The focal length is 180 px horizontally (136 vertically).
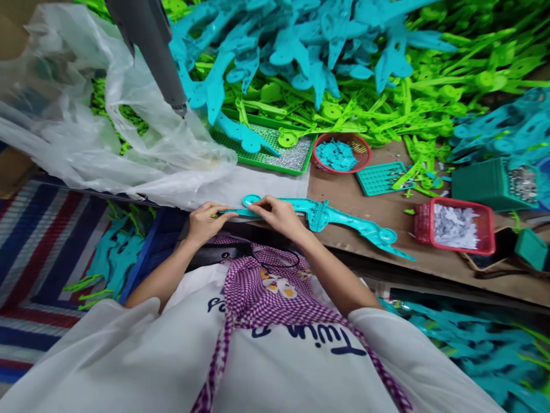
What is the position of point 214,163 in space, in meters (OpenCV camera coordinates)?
(-0.131, -0.121, 0.372)

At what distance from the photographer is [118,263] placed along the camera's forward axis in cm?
79.6

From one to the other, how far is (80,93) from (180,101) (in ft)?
0.658

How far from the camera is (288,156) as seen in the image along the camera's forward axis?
17.52 inches

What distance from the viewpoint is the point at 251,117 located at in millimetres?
423

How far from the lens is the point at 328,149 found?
475 millimetres

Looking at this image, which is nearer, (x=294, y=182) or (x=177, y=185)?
(x=177, y=185)

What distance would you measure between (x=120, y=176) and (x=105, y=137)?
98mm

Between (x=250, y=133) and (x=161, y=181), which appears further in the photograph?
(x=250, y=133)

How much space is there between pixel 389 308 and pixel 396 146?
73.0 cm

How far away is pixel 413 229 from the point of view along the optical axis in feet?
1.648

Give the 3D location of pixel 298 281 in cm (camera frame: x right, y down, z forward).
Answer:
(5.6, 25.9, 49.4)

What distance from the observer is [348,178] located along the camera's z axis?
0.486 m

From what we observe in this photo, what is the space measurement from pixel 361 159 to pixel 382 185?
0.323 ft

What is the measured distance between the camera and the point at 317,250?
345 mm

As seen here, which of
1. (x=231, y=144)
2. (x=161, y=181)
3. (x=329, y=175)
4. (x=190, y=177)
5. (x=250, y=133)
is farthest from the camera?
(x=329, y=175)

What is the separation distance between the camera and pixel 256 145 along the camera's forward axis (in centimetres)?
39.2

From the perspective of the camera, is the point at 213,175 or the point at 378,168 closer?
the point at 213,175

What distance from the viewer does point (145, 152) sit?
0.863 feet

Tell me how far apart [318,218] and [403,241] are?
0.736 ft

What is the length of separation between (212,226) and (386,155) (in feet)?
1.641

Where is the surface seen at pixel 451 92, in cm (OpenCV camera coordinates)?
(40.7, -35.6, 49.7)

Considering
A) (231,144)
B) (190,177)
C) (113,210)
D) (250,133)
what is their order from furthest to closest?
1. (113,210)
2. (231,144)
3. (250,133)
4. (190,177)
